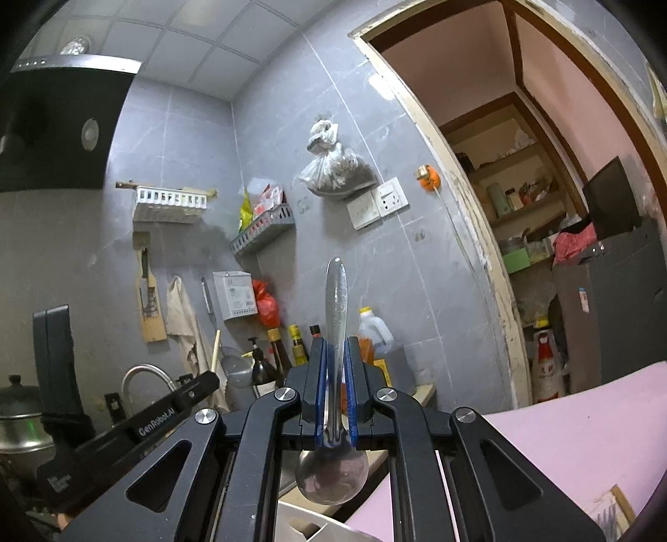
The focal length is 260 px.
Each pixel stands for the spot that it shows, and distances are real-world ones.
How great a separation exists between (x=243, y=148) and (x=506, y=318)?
123.1 centimetres

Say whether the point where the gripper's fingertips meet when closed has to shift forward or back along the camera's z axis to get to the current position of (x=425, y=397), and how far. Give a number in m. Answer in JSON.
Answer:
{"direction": "forward", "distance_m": 0.404}

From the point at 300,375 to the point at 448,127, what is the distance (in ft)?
6.983

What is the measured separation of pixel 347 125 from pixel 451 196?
1.331 feet

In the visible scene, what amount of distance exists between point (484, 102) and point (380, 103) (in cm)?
147.6

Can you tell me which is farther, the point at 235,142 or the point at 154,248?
the point at 235,142

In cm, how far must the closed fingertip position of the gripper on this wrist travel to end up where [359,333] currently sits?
53.7

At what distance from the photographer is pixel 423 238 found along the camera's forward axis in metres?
0.604

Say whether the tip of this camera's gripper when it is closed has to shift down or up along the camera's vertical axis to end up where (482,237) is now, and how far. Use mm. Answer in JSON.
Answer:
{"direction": "up", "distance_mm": 133}

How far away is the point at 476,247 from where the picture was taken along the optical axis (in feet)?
1.742

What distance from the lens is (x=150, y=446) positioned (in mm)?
82

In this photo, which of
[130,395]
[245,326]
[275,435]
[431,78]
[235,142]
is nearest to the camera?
[275,435]

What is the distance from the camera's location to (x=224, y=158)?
102.3 cm

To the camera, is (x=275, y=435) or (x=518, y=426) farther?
(x=518, y=426)

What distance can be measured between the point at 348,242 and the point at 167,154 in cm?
80.8

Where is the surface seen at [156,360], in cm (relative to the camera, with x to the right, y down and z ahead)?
(-49.2, 23.0, 57.5)

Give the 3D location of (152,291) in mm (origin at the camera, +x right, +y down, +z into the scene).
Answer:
(-527, 38, 624)

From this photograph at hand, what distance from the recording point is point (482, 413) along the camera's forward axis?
0.510 m

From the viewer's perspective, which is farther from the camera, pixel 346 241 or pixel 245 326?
pixel 245 326

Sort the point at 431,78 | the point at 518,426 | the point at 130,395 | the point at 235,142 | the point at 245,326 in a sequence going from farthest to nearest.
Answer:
the point at 431,78, the point at 235,142, the point at 245,326, the point at 130,395, the point at 518,426

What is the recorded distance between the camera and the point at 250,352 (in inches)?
32.66

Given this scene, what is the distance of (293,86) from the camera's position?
0.852 metres

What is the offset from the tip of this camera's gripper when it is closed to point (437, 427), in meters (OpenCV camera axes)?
(0.031, 0.009, -0.066)

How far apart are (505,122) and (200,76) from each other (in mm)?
2100

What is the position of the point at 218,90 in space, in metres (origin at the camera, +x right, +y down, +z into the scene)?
(-0.630, -1.056, 1.049)

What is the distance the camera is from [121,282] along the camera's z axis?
0.561m

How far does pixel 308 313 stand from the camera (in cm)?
84.5
